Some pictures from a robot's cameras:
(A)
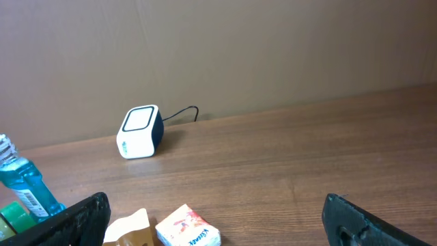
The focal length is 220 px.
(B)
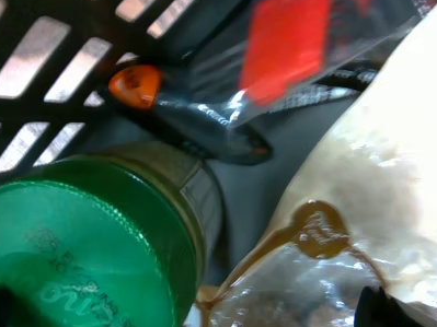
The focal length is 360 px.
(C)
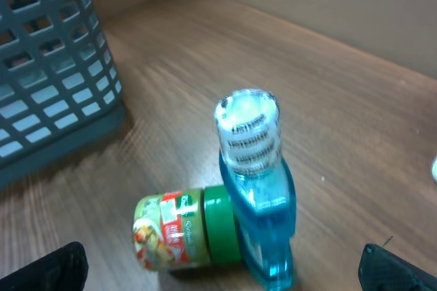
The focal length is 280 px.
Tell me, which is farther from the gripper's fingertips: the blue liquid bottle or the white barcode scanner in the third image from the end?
white barcode scanner

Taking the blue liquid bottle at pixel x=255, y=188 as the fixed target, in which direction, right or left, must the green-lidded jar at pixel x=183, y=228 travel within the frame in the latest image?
right

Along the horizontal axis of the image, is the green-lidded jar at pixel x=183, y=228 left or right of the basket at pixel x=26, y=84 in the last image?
right

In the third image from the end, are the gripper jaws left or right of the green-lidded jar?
right

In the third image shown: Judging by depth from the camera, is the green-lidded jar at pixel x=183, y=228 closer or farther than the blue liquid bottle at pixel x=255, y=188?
farther

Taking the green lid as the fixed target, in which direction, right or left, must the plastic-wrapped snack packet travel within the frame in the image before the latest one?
left

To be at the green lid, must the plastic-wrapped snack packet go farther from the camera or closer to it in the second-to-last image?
closer

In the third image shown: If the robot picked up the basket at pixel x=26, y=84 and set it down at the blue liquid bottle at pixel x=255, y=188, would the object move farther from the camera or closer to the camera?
closer

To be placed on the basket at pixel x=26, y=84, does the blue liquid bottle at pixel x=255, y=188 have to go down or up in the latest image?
up

